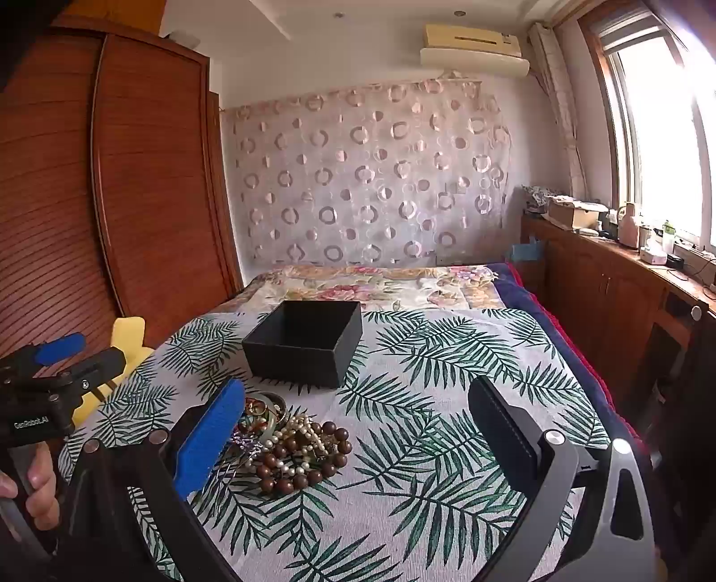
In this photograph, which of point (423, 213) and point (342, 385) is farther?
point (423, 213)

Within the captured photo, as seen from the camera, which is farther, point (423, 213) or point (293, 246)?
point (293, 246)

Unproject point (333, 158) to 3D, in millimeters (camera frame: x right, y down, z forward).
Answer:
(-180, -1118, 1944)

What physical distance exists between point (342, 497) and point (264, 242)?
2354mm

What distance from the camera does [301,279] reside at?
1.49m

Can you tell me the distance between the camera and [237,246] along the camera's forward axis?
233.5 centimetres

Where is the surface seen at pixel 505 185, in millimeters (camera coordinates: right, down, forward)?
(1181, -928, 1819)

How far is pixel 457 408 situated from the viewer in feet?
0.87

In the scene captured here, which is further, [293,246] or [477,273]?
[293,246]

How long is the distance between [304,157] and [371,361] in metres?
2.07

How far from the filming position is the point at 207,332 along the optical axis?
476 millimetres

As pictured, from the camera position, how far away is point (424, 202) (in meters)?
2.00

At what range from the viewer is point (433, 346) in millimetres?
375

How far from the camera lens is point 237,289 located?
1567 mm

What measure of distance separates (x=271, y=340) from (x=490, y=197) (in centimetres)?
208.4

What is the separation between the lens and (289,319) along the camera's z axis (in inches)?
16.96

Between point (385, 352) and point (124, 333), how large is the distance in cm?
65.5
